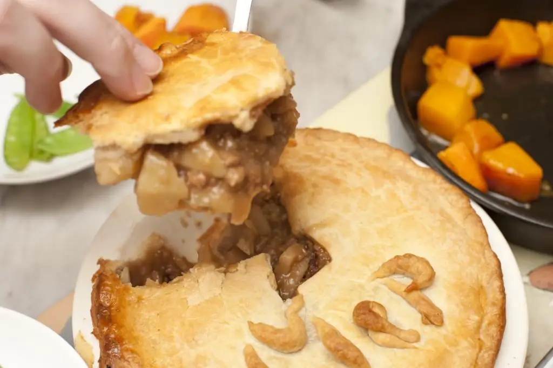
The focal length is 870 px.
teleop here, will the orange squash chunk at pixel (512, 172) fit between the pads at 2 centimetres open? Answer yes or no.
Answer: No
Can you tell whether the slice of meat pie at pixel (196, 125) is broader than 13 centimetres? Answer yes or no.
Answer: No
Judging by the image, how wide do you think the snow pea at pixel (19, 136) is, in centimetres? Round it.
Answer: Around 2 centimetres, I'd say.
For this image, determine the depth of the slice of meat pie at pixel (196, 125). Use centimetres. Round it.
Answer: Somewhere near 41 centimetres.
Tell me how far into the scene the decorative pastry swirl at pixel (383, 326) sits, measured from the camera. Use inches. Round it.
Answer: Depth: 17 inches.
